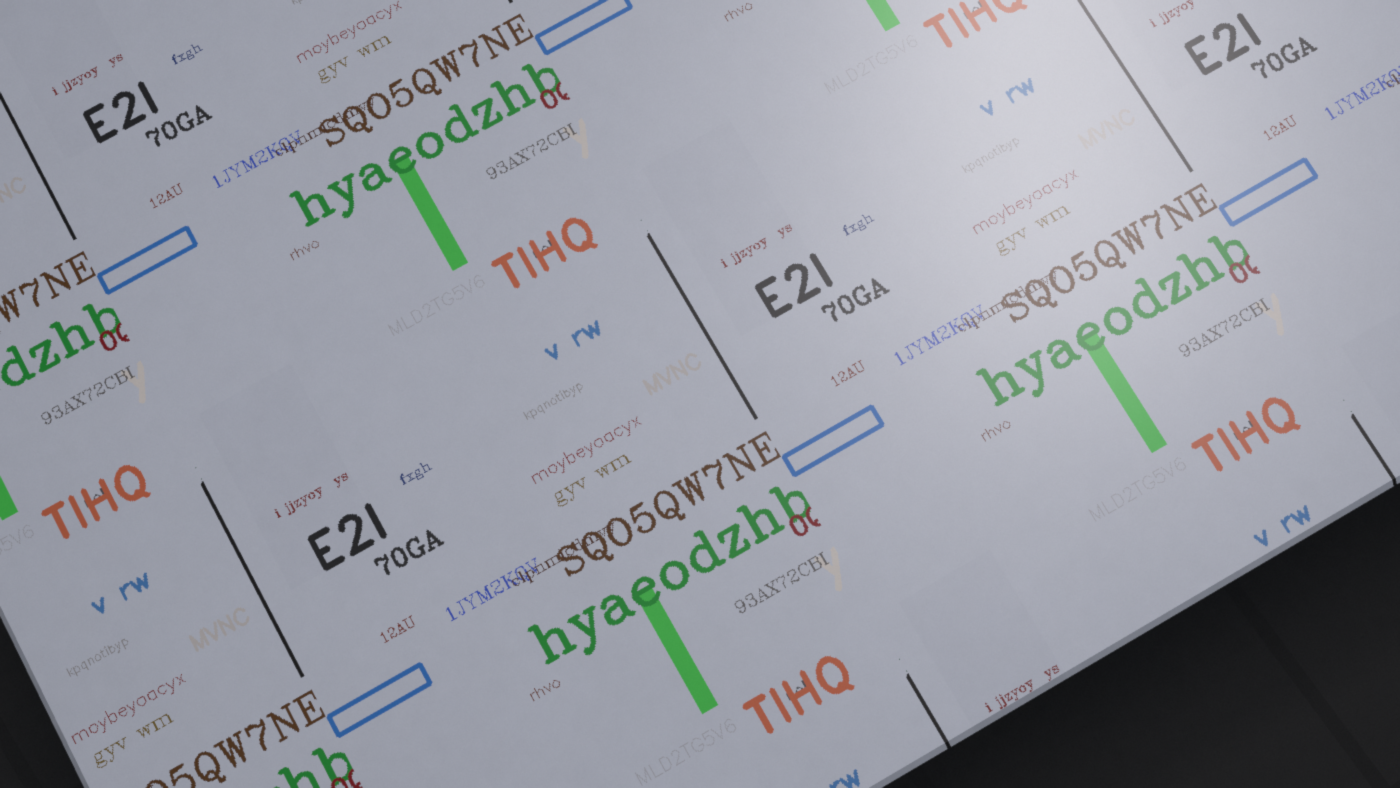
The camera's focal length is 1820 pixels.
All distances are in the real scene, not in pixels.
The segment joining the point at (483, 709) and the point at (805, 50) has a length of ninety-four millimetres.
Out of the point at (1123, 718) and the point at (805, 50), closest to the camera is the point at (805, 50).
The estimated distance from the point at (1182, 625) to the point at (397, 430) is one hundred twenty-seven millimetres.
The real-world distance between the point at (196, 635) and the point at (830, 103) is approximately one hundred five millimetres.
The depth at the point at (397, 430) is two hundred thirty millimetres.
